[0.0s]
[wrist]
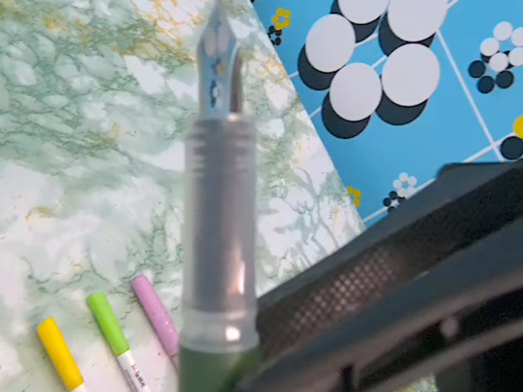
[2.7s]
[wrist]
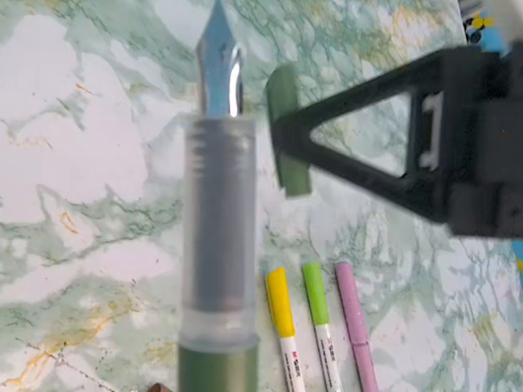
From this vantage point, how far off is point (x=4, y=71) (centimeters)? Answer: 25.3 centimeters
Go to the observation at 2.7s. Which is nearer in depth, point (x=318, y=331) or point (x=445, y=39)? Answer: point (x=318, y=331)
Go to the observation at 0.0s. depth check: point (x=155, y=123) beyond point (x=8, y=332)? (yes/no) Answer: yes
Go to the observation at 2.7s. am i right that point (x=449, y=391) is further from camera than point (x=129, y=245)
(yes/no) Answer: yes
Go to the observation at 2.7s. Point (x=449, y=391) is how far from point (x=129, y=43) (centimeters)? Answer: 40.7 centimeters
